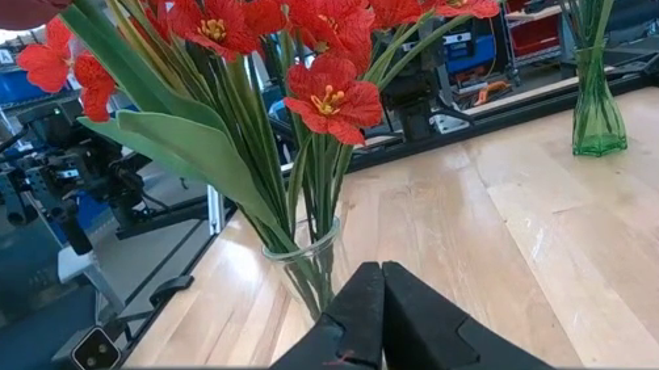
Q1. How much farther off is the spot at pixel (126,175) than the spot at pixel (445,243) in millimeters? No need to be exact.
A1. Approx. 403 millimeters

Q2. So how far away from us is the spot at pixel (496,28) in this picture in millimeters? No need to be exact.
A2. Approx. 3498 millimeters

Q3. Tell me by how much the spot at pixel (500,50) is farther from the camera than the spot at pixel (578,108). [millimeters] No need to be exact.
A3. Approx. 3047 millimeters

